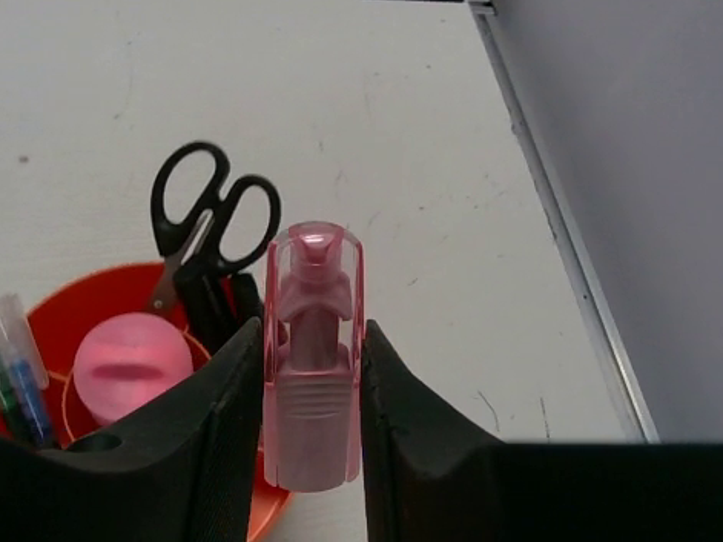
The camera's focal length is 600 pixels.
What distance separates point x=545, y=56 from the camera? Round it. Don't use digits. Fifty-seven centimetres
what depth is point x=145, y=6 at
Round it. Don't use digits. Fifty centimetres
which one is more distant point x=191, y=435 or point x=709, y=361 Point x=709, y=361
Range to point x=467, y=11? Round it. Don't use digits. Fifty-eight centimetres
